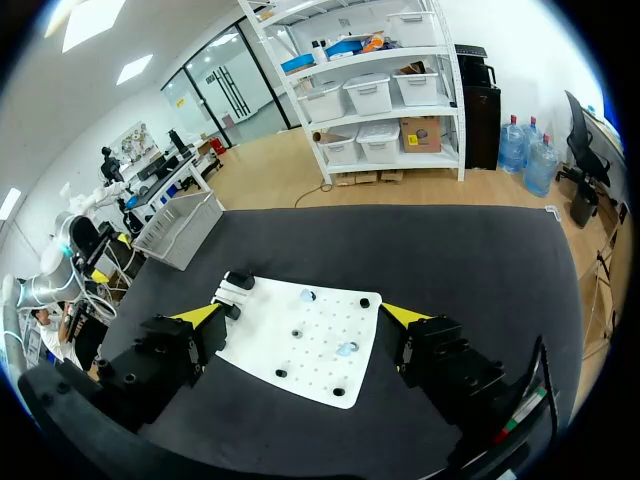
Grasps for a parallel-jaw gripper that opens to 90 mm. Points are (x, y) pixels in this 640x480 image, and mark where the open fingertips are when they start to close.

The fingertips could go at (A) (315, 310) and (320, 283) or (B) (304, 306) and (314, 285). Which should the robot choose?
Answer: B

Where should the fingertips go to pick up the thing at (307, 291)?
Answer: [[302, 304], [314, 286]]

